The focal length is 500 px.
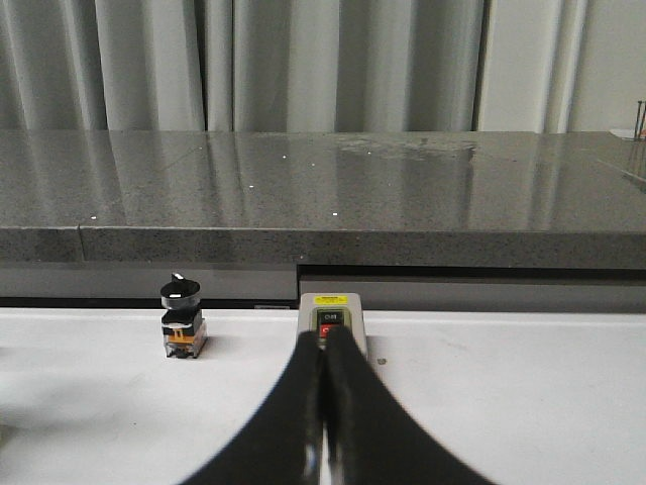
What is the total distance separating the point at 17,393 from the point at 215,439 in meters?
0.182

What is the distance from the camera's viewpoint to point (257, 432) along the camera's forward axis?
72mm

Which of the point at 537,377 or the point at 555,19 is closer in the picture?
the point at 537,377

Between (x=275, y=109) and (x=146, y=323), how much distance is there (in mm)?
736

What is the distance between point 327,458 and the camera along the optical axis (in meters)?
0.093

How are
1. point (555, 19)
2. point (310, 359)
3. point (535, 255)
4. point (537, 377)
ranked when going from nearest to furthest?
point (310, 359) < point (537, 377) < point (535, 255) < point (555, 19)

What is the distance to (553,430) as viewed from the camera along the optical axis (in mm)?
374

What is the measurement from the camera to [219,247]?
517 millimetres

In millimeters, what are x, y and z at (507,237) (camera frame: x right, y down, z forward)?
(187, 7, 498)

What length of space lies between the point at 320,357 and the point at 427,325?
0.436 metres

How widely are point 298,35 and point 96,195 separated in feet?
2.102

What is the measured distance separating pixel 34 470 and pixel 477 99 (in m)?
1.040

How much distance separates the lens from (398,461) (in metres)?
0.065

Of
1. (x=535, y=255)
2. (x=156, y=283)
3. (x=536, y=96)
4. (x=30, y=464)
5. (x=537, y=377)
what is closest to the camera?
(x=30, y=464)

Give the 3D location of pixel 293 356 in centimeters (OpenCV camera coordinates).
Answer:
(-0.5, 2.4, 9.7)

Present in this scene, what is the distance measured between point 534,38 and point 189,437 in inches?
39.79

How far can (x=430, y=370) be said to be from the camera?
44.3cm

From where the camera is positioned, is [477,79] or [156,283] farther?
[477,79]

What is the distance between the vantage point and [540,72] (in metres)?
1.051

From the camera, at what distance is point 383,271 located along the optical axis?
54.2cm

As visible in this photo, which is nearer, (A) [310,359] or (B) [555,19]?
(A) [310,359]

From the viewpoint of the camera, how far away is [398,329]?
0.506m

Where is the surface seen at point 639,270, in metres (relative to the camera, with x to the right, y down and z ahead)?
(0.329, 0.041, 0.516)
